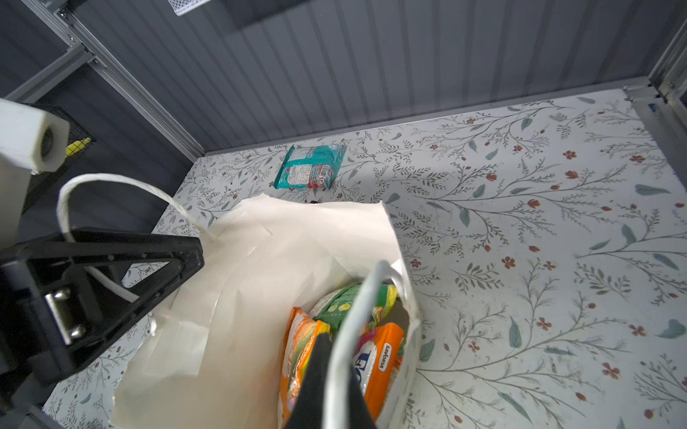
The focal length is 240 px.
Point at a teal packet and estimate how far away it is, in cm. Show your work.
Location: (308, 168)
Edge pixels: (281, 166), (339, 166)
Apparent span = 339 − 281 = 58 px
Actual span ≈ 15.1 cm
Distance = focal length × actual span / apparent span = 240 × 15.1 / 58 = 62.5 cm
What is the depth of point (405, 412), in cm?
30.5
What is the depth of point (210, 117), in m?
0.77
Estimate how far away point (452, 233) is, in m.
0.40
